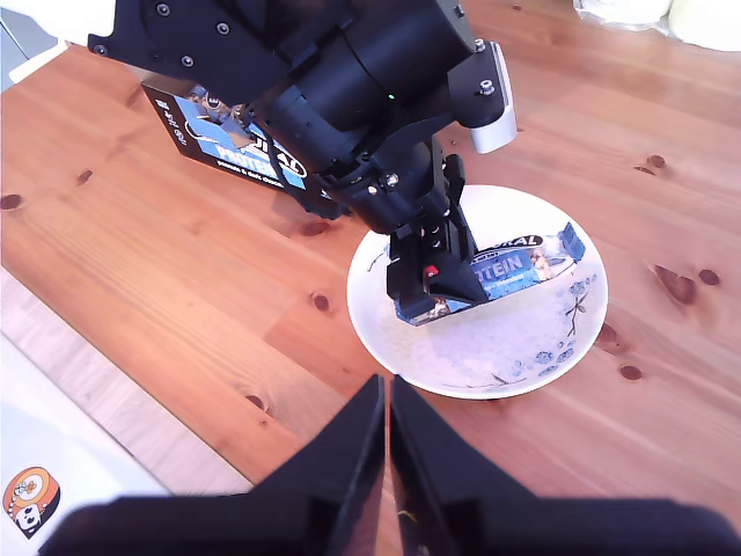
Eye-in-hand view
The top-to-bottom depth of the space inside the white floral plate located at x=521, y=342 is 3.1 centimetres.
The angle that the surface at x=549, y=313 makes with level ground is 7 degrees.
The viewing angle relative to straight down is 35 degrees.
